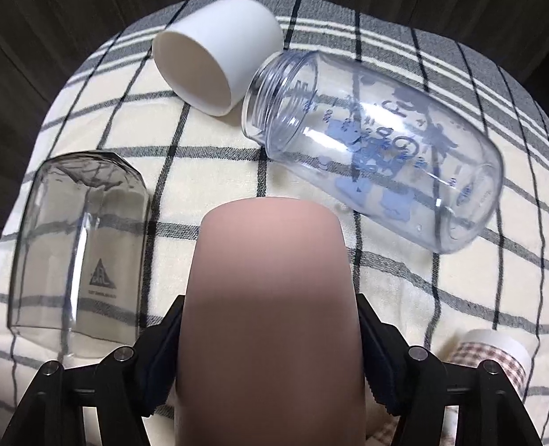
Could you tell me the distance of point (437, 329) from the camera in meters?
0.132

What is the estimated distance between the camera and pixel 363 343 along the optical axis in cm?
8.8

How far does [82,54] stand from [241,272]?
1010 mm

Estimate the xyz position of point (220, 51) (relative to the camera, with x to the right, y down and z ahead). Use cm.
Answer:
(-2.7, -8.8, 11.7)

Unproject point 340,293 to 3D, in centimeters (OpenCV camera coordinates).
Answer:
(2.2, 2.3, 8.7)

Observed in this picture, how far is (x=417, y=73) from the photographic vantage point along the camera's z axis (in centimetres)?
18.8

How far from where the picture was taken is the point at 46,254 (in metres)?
0.142

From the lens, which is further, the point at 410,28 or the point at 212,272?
the point at 410,28

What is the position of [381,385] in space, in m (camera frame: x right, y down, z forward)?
(0.034, 0.051, 0.070)

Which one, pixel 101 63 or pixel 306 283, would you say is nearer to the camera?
pixel 306 283

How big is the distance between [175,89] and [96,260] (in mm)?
127

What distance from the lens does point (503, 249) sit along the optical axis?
0.145 metres

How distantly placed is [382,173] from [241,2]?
134mm

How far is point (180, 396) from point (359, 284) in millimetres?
105

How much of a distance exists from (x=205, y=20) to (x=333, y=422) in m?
0.186

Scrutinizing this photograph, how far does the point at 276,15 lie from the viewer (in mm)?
212

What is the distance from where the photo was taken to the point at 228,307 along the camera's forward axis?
79 mm

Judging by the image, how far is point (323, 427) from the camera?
2.39 inches

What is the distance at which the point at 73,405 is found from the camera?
0.169 ft

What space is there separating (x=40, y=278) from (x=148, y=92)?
0.162 metres

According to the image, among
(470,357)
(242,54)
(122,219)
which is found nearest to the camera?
(470,357)

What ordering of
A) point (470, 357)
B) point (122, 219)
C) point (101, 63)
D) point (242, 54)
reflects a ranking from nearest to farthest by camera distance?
1. point (470, 357)
2. point (242, 54)
3. point (122, 219)
4. point (101, 63)

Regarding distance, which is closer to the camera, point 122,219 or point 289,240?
point 289,240
